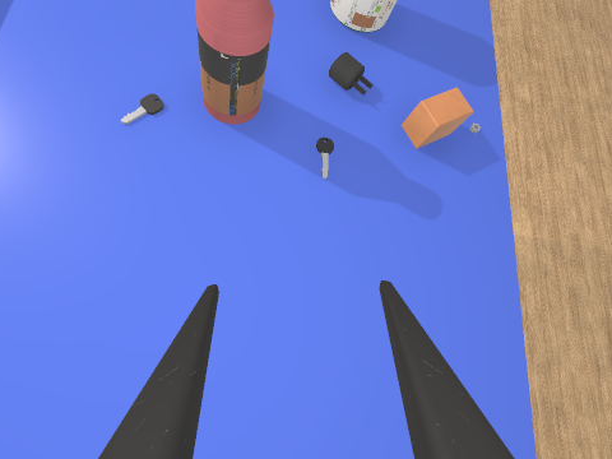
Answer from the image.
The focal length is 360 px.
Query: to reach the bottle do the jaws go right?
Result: no
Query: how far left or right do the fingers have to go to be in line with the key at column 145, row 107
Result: 14.2 cm left
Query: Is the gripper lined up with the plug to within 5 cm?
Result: no
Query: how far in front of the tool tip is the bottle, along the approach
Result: 22.0 cm
